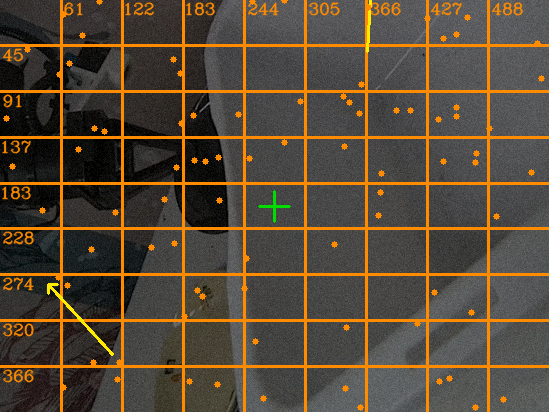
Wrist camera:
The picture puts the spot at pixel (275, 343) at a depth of 257mm.
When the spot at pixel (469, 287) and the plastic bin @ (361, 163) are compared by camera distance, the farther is the plastic bin @ (361, 163).
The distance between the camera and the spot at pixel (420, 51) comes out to 422mm.
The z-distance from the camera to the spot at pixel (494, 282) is 157mm.
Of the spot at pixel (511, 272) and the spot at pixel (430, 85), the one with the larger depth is the spot at pixel (430, 85).
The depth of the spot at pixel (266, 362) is 247mm.
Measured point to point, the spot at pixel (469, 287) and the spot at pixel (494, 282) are 9mm apart.
